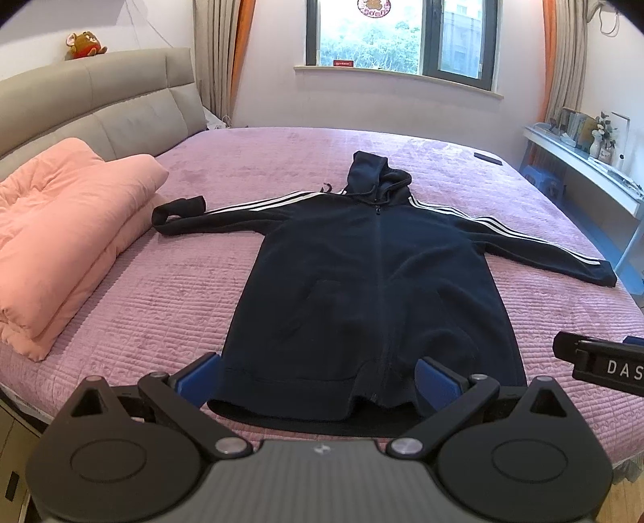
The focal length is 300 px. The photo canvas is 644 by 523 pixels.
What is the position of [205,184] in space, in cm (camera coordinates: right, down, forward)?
(-39.3, -34.3, 93.9)

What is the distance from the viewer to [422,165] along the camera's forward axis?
3.686 ft

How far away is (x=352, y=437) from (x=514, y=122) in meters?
2.599

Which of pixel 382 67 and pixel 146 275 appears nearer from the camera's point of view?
pixel 146 275

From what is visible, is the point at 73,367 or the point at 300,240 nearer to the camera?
the point at 73,367

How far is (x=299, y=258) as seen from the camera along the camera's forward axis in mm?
606

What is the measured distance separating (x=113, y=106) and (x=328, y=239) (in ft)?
4.061

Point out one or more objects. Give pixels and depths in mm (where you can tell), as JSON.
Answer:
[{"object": "dark navy zip hoodie", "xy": [374, 290], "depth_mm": 537}, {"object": "grey headboard", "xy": [101, 105], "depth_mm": 888}, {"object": "pink bed", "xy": [169, 306], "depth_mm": 514}, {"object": "folded pink quilt", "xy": [60, 241]}]

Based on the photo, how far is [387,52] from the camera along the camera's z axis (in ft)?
5.744

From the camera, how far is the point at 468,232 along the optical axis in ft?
2.250

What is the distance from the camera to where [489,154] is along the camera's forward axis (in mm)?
1425

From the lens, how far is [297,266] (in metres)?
0.590

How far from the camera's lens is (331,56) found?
1.825 m

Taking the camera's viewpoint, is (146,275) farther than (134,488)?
Yes

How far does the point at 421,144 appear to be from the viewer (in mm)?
1382

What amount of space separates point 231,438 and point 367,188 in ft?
2.751

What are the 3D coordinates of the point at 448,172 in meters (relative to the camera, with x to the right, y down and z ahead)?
(0.518, -0.452, 1.076)

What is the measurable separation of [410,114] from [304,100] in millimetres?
830
